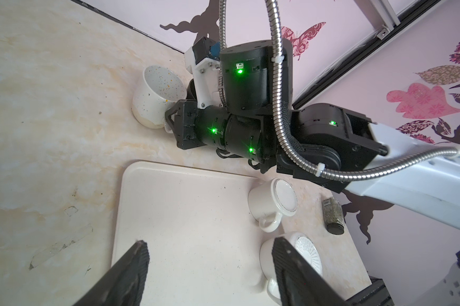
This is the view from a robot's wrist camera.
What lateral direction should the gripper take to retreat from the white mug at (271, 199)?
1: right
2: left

2

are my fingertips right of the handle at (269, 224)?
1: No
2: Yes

1

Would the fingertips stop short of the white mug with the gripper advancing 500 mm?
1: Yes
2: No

2

